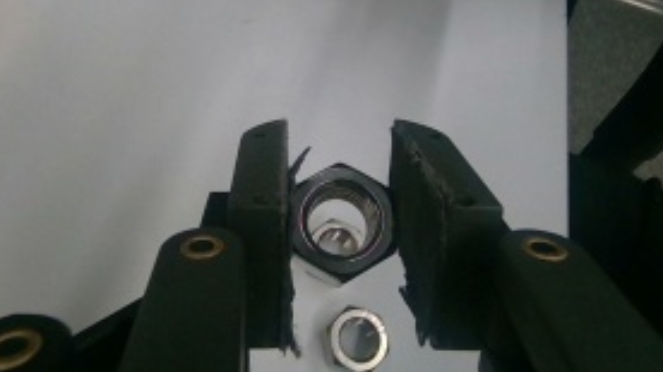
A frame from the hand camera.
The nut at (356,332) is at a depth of 7.4 in.
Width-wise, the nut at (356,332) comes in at 0.8 in.
